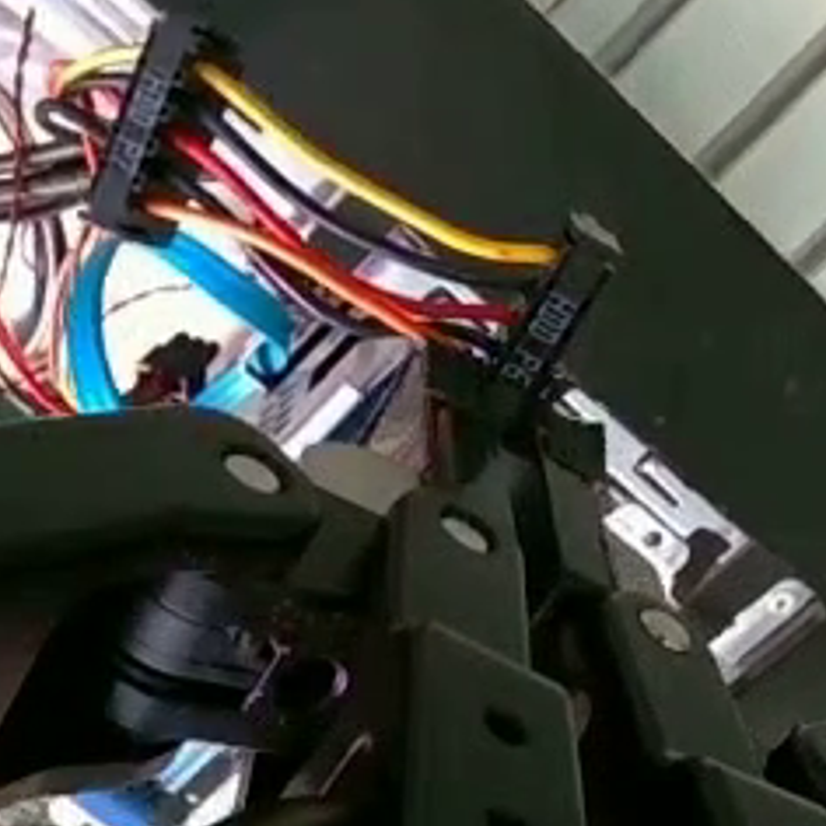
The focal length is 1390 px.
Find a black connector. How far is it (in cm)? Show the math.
Pixel: (159, 92)
Edge pixels: (125, 237), (182, 20)
Size in the image = sqrt((182 - 125)**2 + (237 - 20)**2) = 224 px
True size ~ 3.2 cm
Depth = focal length * true size / size in the image = 1390 * 3.2 / 224 = 19.9 cm
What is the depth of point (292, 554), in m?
0.111
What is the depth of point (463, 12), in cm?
19.5
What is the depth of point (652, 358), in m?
0.220
